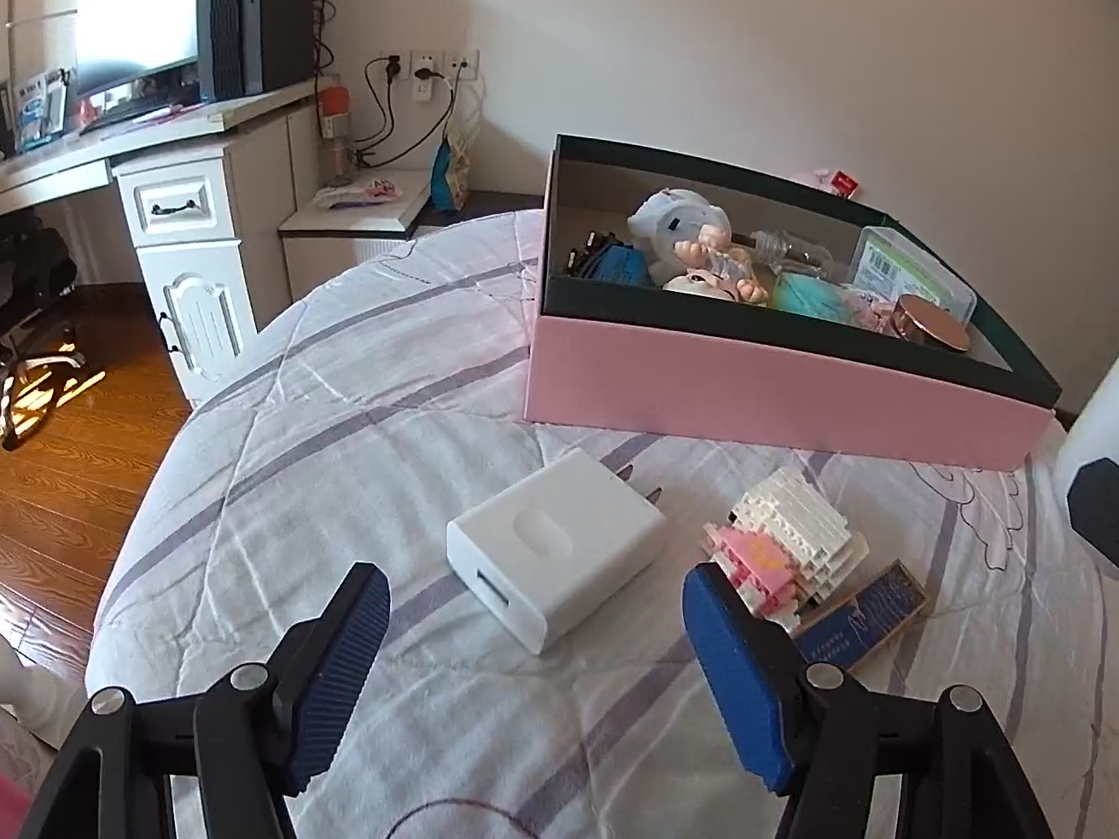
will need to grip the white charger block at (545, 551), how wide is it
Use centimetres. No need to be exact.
Around 5 centimetres.

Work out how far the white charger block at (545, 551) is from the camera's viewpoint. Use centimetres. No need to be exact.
Around 13 centimetres.

